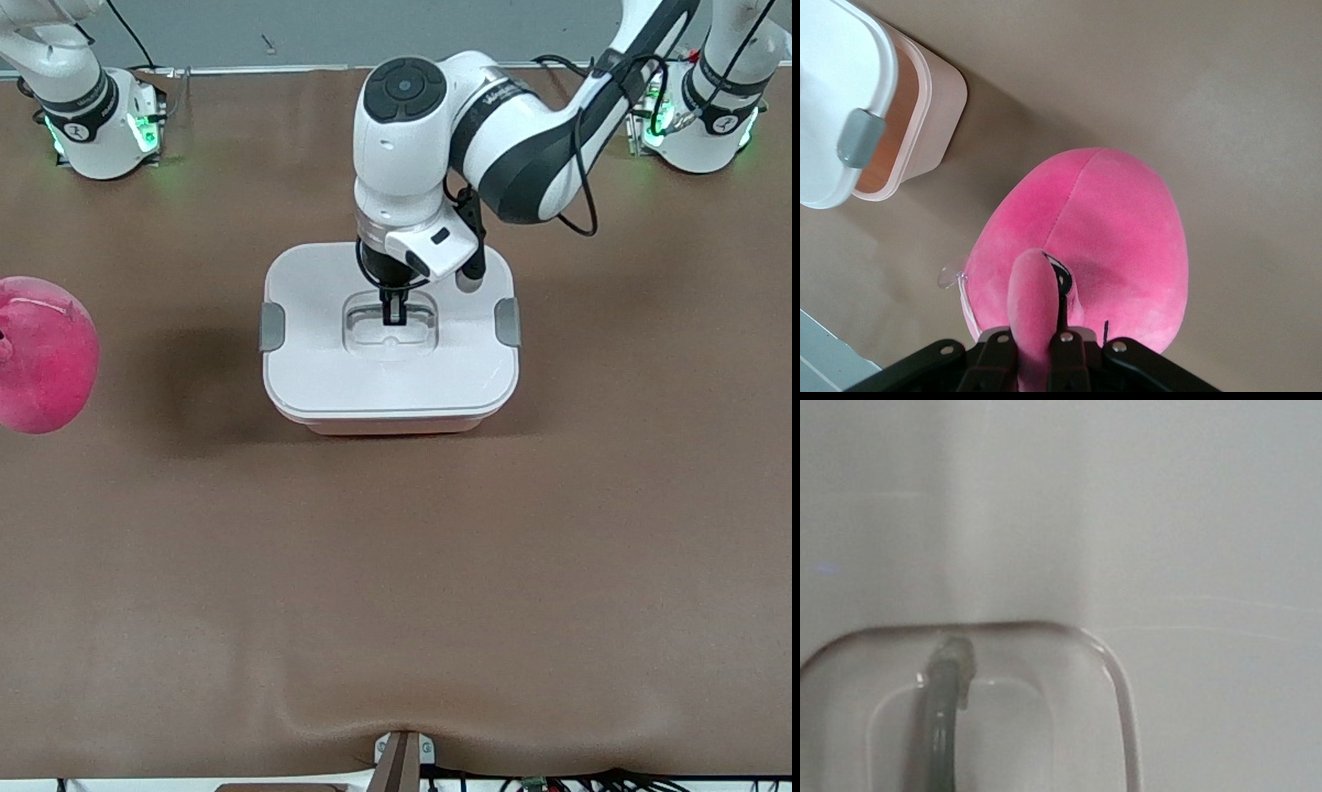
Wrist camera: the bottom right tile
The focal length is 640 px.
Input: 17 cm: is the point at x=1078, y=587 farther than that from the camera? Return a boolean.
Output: True
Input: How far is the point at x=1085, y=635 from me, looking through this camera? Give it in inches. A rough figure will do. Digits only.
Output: 9
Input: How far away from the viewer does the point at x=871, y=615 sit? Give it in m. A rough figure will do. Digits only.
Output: 0.20
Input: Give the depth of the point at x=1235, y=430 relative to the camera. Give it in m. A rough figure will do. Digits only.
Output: 0.22
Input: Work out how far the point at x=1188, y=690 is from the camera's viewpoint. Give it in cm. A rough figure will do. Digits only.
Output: 23
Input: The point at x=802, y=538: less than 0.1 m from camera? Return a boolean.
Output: False
